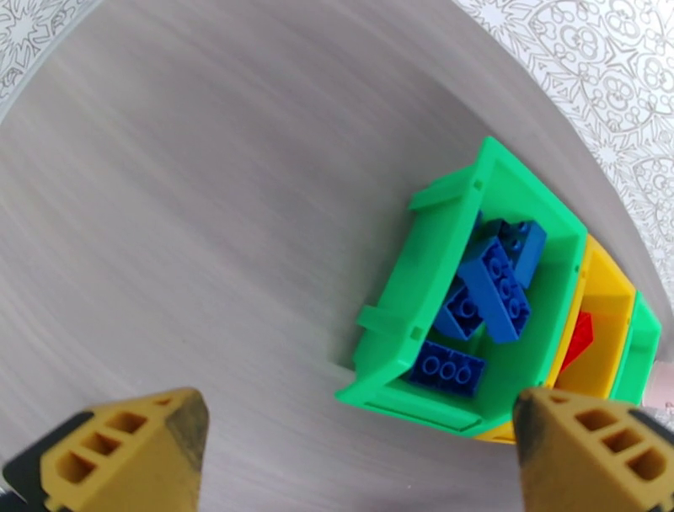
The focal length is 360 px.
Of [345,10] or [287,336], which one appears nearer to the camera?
[287,336]

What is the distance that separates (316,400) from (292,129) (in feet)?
0.622

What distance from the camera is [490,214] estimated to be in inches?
10.07

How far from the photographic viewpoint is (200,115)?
21.3cm

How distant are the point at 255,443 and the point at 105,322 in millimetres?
132

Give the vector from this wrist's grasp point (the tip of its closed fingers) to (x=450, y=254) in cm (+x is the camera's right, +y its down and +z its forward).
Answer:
(4.9, -4.3, 8.9)

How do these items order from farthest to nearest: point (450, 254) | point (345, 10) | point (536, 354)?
point (345, 10)
point (536, 354)
point (450, 254)

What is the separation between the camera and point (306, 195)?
9.27 inches

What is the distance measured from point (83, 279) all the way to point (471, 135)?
12.88 inches

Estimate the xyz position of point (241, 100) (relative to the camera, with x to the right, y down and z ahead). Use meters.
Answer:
(-0.078, -0.102, 0.224)

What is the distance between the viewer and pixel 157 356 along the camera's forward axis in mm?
193

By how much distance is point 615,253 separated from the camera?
1.214ft

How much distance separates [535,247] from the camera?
0.757ft

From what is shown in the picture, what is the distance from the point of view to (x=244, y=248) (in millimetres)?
219

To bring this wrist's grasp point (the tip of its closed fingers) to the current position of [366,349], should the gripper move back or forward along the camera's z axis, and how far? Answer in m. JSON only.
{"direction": "forward", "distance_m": 0.131}

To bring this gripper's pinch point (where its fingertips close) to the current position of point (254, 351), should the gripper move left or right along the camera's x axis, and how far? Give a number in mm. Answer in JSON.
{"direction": "left", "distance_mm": 66}

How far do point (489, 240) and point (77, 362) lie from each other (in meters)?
0.293

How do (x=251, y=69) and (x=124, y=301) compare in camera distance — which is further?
(x=251, y=69)

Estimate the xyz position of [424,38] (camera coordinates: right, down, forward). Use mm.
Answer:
(68, -194, 282)

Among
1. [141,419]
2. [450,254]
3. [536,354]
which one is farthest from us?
[536,354]

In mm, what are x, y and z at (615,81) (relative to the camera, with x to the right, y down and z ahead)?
(304, -189, 277)

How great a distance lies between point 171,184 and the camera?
0.672 feet

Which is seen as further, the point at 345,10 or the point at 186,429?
the point at 345,10

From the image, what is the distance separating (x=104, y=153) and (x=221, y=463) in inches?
9.11

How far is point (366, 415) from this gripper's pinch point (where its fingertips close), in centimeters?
16.8

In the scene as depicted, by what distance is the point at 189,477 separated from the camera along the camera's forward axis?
0.074m

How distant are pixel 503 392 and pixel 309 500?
0.171 metres
